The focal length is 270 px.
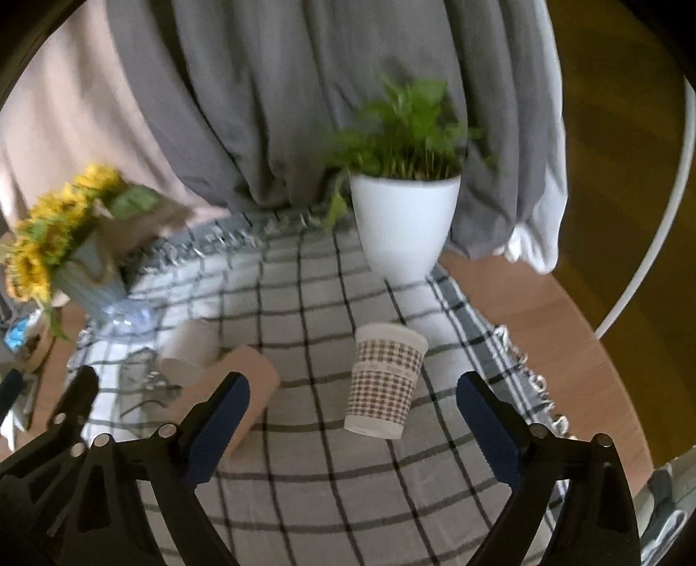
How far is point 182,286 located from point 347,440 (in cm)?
37.1

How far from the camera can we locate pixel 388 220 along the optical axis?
295 mm

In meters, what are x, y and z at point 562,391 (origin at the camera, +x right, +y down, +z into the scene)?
(0.259, 0.113, 0.236)

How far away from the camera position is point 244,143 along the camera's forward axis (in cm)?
35.9

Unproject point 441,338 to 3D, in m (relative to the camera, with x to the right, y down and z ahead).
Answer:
(0.108, 0.047, 0.303)

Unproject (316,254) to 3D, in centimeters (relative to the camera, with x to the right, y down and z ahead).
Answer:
(-5.6, -7.2, 42.7)

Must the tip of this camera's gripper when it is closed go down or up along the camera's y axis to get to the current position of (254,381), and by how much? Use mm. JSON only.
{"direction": "down", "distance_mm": 39}

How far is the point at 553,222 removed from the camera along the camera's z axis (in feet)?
1.074

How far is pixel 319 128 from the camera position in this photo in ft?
1.111

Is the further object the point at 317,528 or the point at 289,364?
the point at 289,364

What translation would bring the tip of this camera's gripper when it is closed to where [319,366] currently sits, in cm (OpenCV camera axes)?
(-3.6, 3.9, 16.2)

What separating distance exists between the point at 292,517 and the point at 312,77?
511 mm

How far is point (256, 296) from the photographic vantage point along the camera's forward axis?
37.1 cm

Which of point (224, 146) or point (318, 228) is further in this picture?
point (318, 228)

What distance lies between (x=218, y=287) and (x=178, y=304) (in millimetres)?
76

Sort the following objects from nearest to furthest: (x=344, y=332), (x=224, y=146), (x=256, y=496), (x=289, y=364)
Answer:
(x=256, y=496), (x=289, y=364), (x=344, y=332), (x=224, y=146)

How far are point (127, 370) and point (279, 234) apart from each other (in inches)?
13.79

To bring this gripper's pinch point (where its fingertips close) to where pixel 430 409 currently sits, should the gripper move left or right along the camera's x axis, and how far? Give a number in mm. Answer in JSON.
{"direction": "right", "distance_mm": 79}

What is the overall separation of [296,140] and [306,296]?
23.0 cm

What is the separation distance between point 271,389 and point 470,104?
0.432 meters

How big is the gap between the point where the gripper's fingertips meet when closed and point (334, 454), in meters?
0.144

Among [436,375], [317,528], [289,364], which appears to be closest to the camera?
[317,528]

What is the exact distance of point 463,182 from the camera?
372mm

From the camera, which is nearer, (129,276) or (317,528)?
(317,528)

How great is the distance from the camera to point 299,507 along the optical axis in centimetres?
18.4

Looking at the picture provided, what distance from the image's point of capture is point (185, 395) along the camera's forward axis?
19.7 cm

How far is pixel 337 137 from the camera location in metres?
0.243
